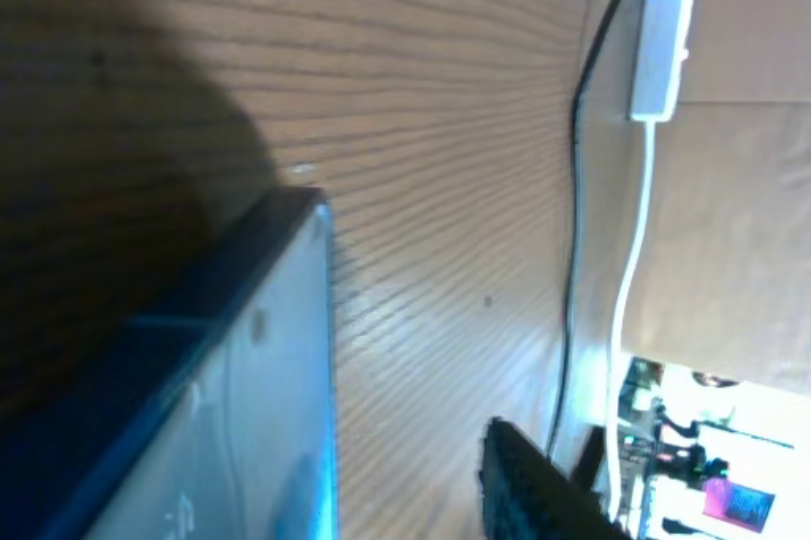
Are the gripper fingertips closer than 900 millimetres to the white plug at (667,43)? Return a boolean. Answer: True
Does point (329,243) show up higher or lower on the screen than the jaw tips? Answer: Higher
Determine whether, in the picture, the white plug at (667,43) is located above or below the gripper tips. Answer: Above
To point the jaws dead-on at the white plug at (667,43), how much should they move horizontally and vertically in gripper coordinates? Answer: Right: 200 millimetres, then up: 54 millimetres
